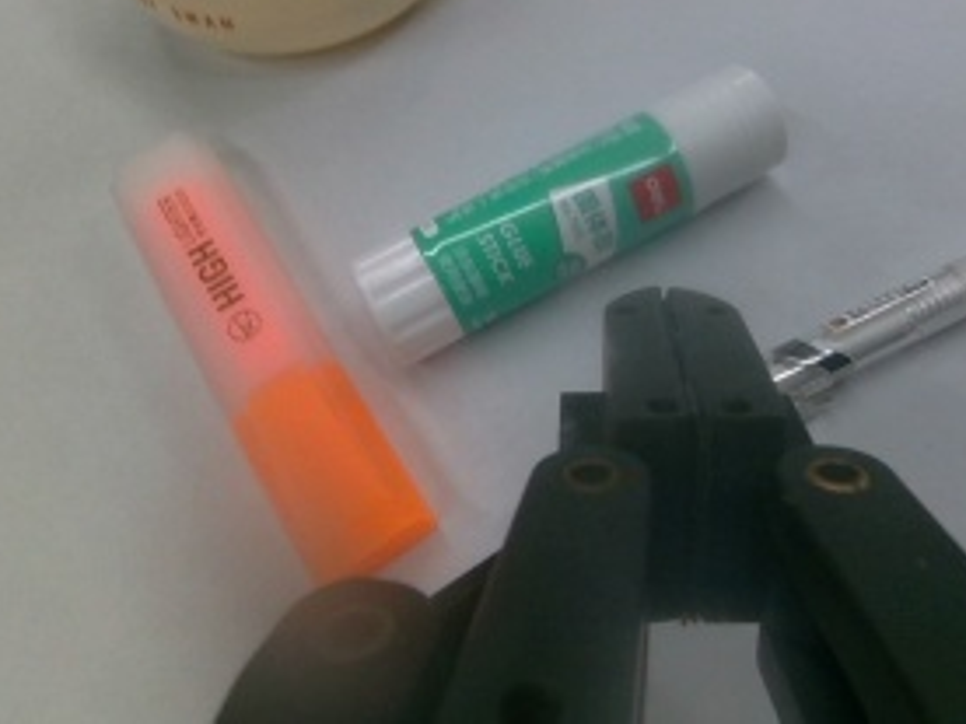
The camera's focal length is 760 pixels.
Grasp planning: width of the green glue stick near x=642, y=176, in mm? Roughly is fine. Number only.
23
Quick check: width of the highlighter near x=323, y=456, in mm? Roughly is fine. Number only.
23
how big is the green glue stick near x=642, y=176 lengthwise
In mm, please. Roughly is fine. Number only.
95
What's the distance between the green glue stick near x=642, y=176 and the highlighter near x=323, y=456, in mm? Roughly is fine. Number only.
83
